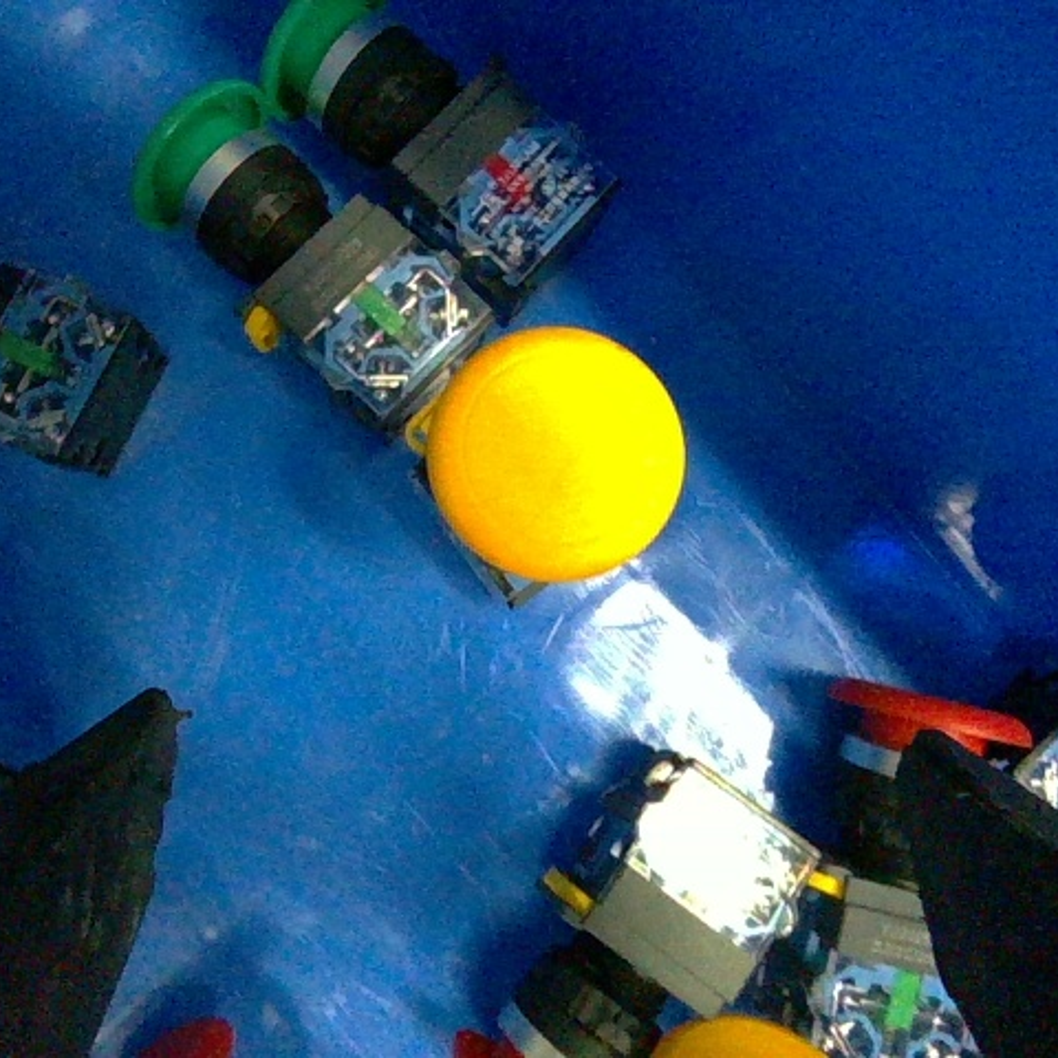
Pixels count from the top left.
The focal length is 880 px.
Input: How much jaw opening does the yellow button at (554, 455) require?
Output: 3.7 cm
Input: Of the two, the yellow button at (554, 455) and the green-capped button at (223, 164), which one is farther back?
Output: the green-capped button
